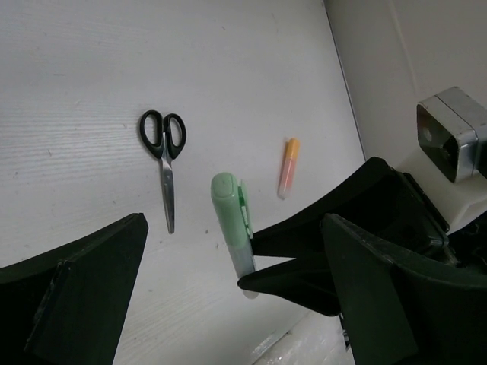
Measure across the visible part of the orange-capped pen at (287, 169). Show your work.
Actual span ≈ 12.0 cm
Edge pixels: (282, 199), (294, 138)
Apparent span = sqrt((294 - 282)^2 + (199 - 138)^2) = 62 px
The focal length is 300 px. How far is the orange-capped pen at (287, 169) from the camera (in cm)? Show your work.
Distance from the camera = focal length * actual span / apparent span = 300 * 12.0 / 62 = 58.1 cm
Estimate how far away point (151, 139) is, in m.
0.375
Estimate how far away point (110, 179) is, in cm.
33.4
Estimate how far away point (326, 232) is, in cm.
14.7
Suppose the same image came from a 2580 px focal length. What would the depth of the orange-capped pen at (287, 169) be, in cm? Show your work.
Distance from the camera = focal length * actual span / apparent span = 2580 * 12.0 / 62 = 499.4 cm
